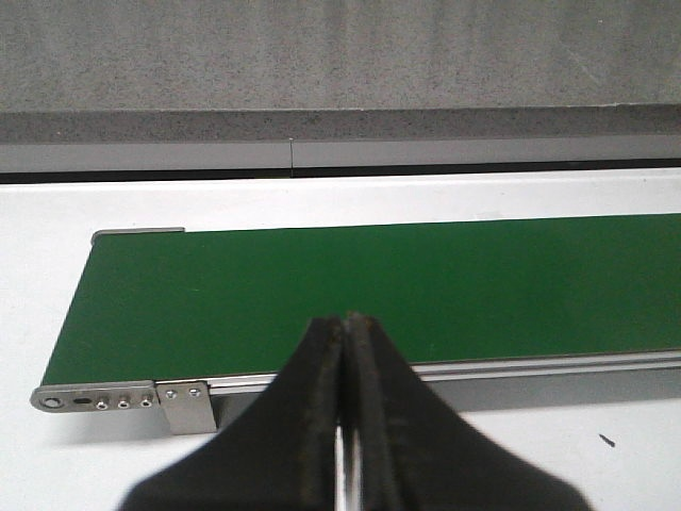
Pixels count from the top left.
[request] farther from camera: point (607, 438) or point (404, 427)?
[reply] point (607, 438)
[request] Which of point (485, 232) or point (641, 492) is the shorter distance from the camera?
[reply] point (641, 492)
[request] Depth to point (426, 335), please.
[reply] 39.0 cm
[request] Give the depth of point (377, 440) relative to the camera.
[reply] 7.3 cm
